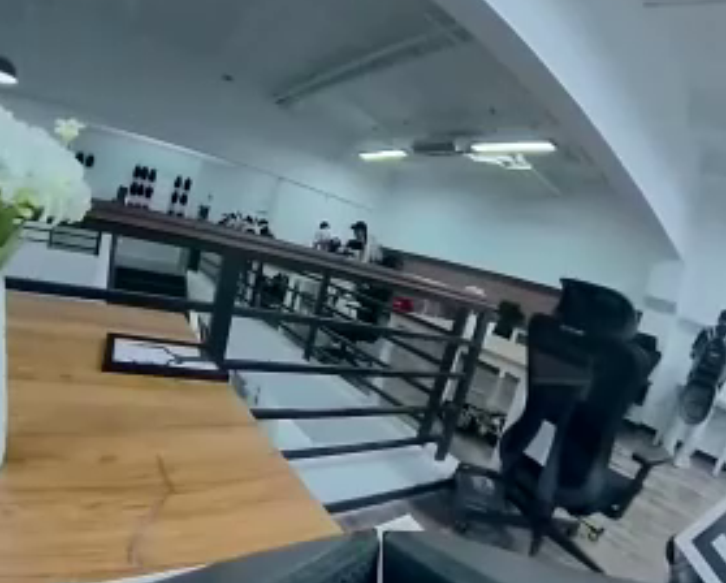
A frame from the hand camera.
Given 700 centimeters, is pixel 651,188 nearer the camera than that? Yes or no?
=> Yes
What's the camera depth reading for pixel 448,225 in centimetres?
=> Roughly 554 centimeters
Would you say pixel 316,266 or pixel 363,45 is farther from the camera?
=> Pixel 363,45
Please give distance of pixel 448,225 from pixel 597,196. Report lengths in centimetres.
=> Roughly 202 centimeters
Is pixel 196,35 farther from the camera than pixel 677,79, or is it the other way around?
=> Pixel 196,35
